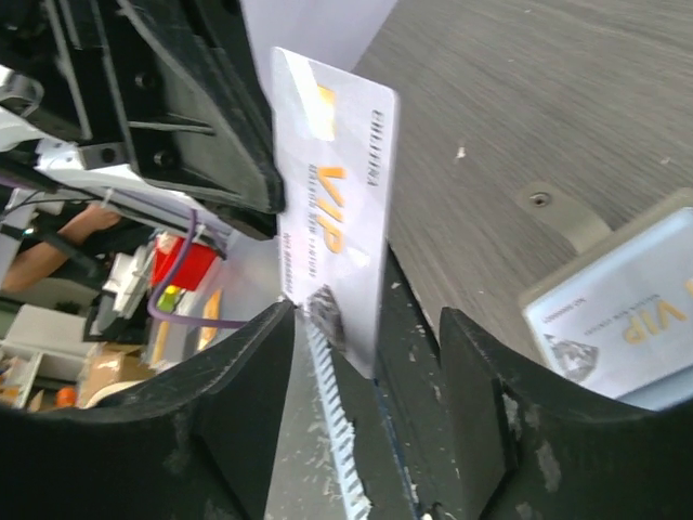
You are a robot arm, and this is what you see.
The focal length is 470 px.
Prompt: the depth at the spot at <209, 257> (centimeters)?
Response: 84.2 centimeters

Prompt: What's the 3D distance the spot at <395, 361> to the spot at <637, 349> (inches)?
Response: 7.2 inches

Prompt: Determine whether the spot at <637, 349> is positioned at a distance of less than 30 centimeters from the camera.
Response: yes

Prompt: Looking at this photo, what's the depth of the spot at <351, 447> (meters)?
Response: 0.363 meters

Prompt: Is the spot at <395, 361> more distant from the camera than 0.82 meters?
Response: no

